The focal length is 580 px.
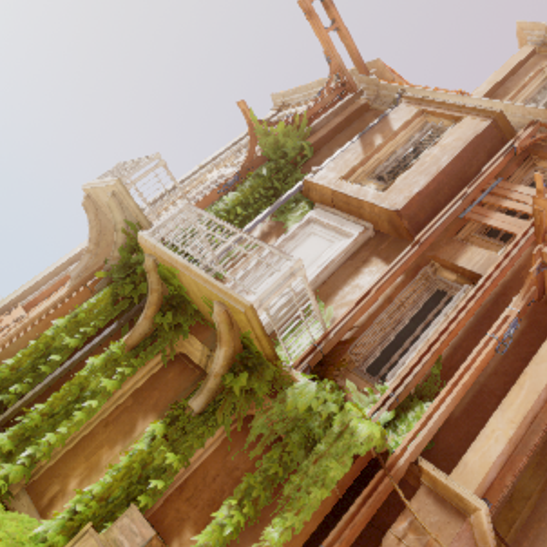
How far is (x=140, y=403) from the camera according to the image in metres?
11.1

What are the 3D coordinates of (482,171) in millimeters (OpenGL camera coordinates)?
(4517, 2242, -12097)

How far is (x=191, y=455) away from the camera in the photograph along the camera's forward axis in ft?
31.9

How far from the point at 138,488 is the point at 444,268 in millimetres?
6483

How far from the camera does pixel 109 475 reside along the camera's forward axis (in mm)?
9704

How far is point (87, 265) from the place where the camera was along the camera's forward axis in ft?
51.6

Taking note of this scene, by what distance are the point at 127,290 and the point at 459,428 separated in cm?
727

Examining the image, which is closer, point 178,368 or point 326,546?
point 326,546

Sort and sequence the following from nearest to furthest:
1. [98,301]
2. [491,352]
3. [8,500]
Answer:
1. [491,352]
2. [8,500]
3. [98,301]

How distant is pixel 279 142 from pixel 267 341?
7.09 metres

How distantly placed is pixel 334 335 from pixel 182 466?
124 inches

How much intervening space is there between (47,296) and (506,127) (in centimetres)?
1313

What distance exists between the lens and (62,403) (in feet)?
36.8

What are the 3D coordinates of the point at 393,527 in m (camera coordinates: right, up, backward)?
(1.53, -3.09, -7.85)

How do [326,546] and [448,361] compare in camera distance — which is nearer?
[326,546]

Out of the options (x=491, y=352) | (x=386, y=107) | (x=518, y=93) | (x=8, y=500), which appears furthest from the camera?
(x=386, y=107)

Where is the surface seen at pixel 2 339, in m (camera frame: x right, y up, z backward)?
(-6.57, -1.46, -14.93)

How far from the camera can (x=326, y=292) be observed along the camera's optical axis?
11587 mm

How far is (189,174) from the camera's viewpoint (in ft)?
63.9

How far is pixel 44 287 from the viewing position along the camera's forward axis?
1742 centimetres

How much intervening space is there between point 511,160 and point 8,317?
44.4 ft

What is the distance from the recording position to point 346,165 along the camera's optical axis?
13.5m

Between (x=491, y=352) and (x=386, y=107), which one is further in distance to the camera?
(x=386, y=107)
